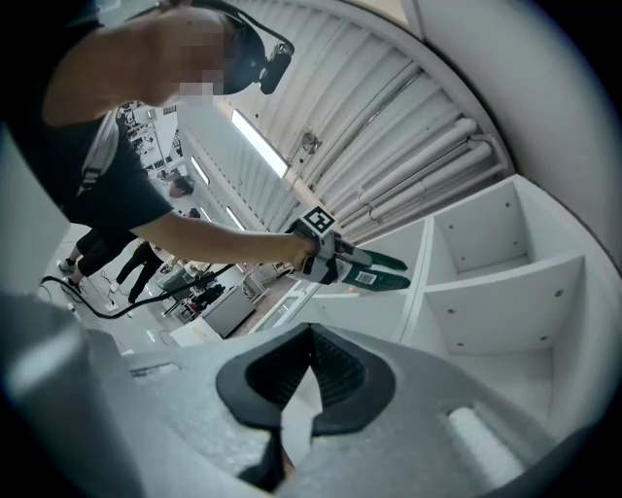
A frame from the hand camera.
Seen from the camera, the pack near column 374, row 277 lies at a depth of 0.31 m.
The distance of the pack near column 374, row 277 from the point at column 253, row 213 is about 3.84 m.
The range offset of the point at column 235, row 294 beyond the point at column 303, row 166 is 0.84 m.
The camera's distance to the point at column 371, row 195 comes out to 1.08 m.
